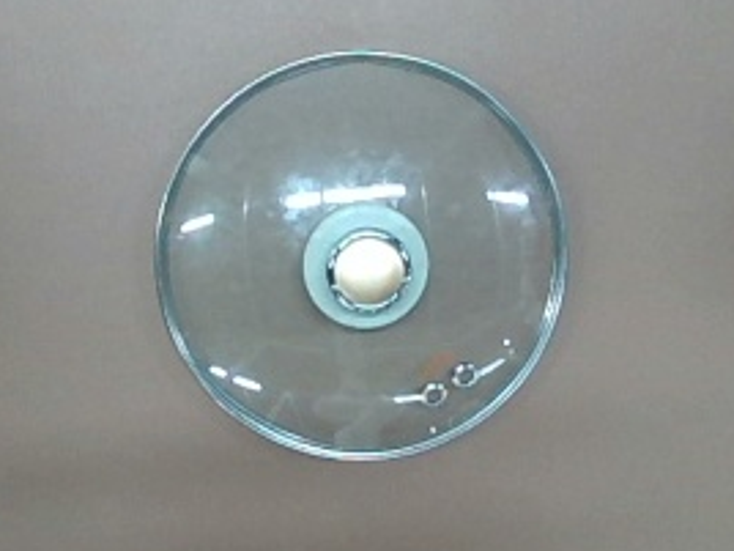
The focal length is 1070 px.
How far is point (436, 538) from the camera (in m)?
0.643
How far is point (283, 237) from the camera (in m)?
0.623
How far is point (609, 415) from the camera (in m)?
0.633
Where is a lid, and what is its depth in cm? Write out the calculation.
Location: (365, 231)
Endpoints: (157, 256), (565, 256)
Span in the image = 565 - 157 = 408 px
Real span ~ 23.9 cm
Depth = focal length * real span / span in the image = 1070 * 23.9 / 408 = 62.7 cm
